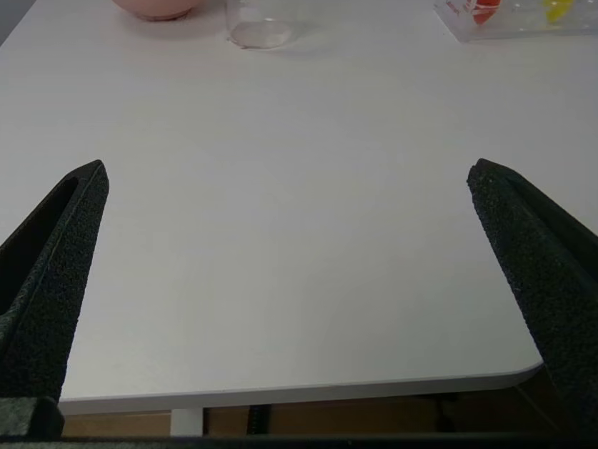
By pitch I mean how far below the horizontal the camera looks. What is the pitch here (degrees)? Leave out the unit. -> 50
